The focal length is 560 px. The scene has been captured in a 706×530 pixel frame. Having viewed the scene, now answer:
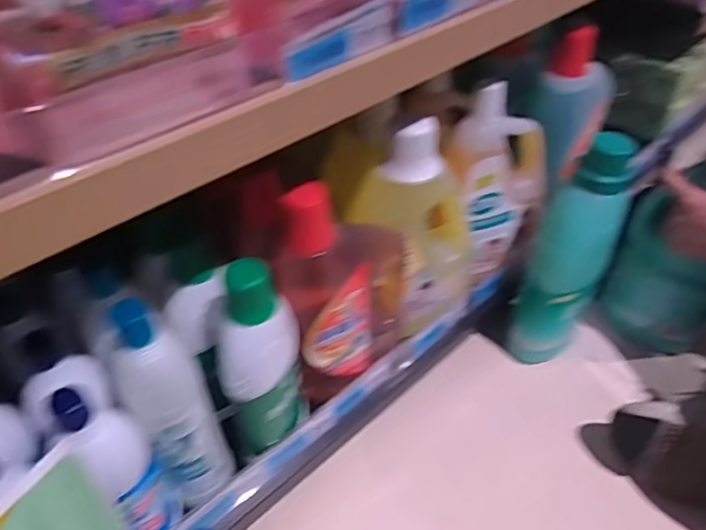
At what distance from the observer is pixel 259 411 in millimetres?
532

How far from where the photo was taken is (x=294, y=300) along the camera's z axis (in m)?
0.534

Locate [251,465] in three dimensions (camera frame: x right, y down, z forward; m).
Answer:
(-0.105, 0.208, 0.577)

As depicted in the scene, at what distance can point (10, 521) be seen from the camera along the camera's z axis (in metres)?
0.273

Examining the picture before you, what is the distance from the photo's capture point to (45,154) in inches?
11.80

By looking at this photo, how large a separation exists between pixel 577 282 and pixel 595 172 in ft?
0.453

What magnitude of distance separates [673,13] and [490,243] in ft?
1.786

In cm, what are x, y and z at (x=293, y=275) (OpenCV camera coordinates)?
(-5.6, 1.0, 52.2)

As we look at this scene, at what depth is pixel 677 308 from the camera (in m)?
0.746

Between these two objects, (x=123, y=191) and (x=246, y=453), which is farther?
(x=246, y=453)

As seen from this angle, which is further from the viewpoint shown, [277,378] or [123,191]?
[277,378]

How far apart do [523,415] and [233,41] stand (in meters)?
0.657

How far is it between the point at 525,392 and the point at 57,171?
676mm

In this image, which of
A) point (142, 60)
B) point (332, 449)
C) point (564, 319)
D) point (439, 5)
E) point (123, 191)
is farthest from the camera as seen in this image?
point (564, 319)

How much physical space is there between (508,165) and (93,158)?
501 mm

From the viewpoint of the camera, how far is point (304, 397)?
632 mm

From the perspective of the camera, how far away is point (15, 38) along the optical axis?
10.00 inches

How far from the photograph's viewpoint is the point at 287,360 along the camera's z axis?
1.759 ft

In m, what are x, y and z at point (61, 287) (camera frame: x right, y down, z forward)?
(-0.264, 0.021, 0.506)

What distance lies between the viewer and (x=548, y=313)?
2.423ft

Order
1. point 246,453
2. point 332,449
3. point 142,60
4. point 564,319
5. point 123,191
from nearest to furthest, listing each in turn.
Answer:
1. point 142,60
2. point 123,191
3. point 246,453
4. point 332,449
5. point 564,319

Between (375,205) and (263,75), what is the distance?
0.322m
